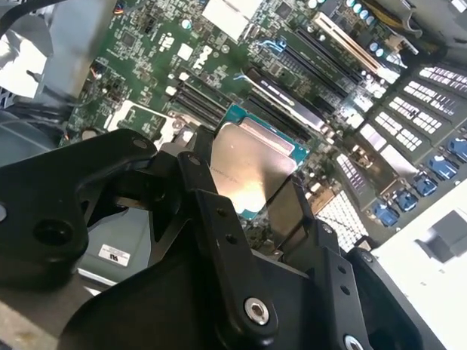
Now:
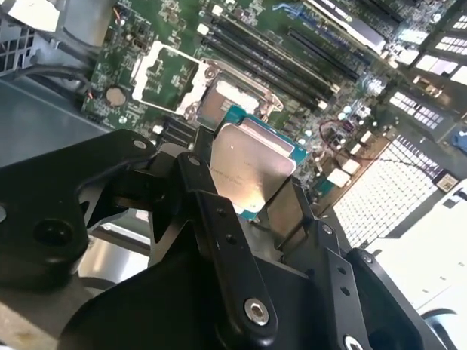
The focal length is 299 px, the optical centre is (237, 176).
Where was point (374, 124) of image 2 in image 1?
[323, 177]
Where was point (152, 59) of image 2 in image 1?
[124, 113]
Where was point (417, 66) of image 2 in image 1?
[361, 131]
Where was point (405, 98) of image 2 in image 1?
[347, 160]
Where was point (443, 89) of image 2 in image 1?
[374, 162]
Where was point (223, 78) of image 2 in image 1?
[189, 129]
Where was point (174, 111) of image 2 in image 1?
hidden
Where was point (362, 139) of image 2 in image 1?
[312, 189]
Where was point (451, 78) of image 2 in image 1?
[380, 153]
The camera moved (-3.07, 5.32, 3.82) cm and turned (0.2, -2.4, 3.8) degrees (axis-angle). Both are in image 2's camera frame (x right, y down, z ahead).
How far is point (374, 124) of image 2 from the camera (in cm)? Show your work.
In image 1: (323, 177)
Lens distortion: small
With the camera's turn undone = (323, 177) rotated by (-0.2, 2.4, -3.8) degrees = (337, 172)
Shift in y = 172 − 124 = 48 px
Pixels from centre = 172 − 176 = -4 px
Depth = (focal length × move down − pixels from centre × move ahead) / shift = (299 × 5.32 − (-4) × 3.82) / 48 = (1590.68 − (-15.28)) / 48 = 1605.96 / 48 = 33.5 cm
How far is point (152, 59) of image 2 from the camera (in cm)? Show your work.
In image 1: (124, 113)
Lens distortion: small
With the camera's turn undone = (124, 113) rotated by (-0.2, 2.4, -3.8) degrees = (134, 122)
Shift in y = 122 − 59 = 63 px
Pixels from centre = 122 − 176 = -54 px
Depth = (focal length × move down − pixels from centre × move ahead) / shift = (299 × 5.32 − (-54) × 3.82) / 63 = (1590.68 − (-206.28)) / 63 = 1796.96 / 63 = 28.5 cm
